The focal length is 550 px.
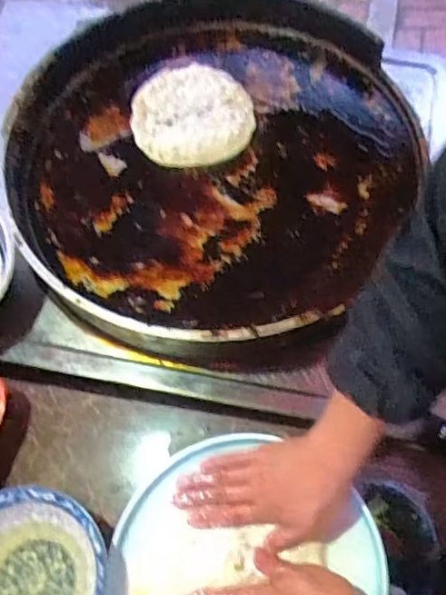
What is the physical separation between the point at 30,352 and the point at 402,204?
505mm

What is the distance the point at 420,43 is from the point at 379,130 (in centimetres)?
152.5

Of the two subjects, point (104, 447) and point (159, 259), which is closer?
point (104, 447)

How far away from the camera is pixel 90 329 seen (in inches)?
27.26

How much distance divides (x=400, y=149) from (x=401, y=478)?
613 mm

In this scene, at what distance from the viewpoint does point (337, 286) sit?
0.660m

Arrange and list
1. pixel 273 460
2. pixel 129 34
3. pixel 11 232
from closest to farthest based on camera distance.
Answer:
1. pixel 273 460
2. pixel 11 232
3. pixel 129 34

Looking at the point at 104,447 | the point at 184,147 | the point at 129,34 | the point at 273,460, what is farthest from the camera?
the point at 129,34

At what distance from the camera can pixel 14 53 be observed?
38.37 inches

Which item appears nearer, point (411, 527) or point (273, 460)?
point (273, 460)

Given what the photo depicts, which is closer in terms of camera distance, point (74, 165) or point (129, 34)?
point (74, 165)

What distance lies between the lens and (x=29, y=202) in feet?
2.413

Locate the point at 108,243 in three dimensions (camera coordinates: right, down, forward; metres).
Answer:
(-0.145, -0.067, 0.720)

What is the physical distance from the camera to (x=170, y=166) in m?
0.762

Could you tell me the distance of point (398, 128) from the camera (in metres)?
0.781

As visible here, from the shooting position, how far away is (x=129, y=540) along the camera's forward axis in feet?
1.715

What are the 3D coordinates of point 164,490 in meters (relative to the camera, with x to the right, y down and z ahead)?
(-0.059, 0.197, 0.548)

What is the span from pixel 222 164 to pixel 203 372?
0.945 feet

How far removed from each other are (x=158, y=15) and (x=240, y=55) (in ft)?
0.451

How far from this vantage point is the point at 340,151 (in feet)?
2.502

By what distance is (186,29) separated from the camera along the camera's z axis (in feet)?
2.874

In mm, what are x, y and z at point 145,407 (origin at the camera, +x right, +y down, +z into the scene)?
(-87, 126, 621)

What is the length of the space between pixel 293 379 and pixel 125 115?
0.443 metres
